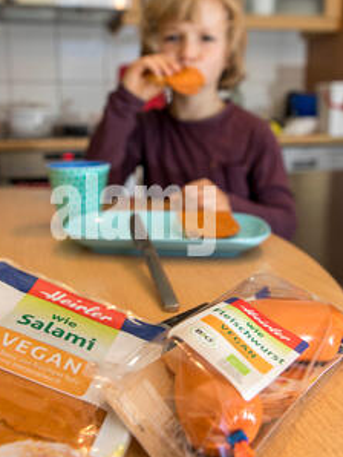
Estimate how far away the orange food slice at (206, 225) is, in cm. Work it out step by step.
Opposite edges: (182, 222), (239, 225)
Physical span parallel to the image plane ≈ 7.4 cm
Apparent span = sqrt((239 - 182)^2 + (225 - 222)^2) = 57 px
Focal length ≈ 510 px
Depth = focal length * physical span / apparent span = 510 * 7.4 / 57 = 66.2 cm
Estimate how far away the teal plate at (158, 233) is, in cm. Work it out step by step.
Opposite edges: (63, 231), (268, 237)
Physical span parallel to the image plane ≈ 26.1 cm
Apparent span = sqrt((268 - 63)^2 + (237 - 231)^2) = 205 px
Depth = focal length * physical span / apparent span = 510 * 26.1 / 205 = 64.9 cm
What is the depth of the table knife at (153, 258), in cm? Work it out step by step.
Opposite edges: (131, 214), (173, 311)
Physical span parallel to the image plane ≈ 11.9 cm
Apparent span = sqrt((173 - 131)^2 + (311 - 214)^2) = 106 px
Depth = focal length * physical span / apparent span = 510 * 11.9 / 106 = 57.3 cm
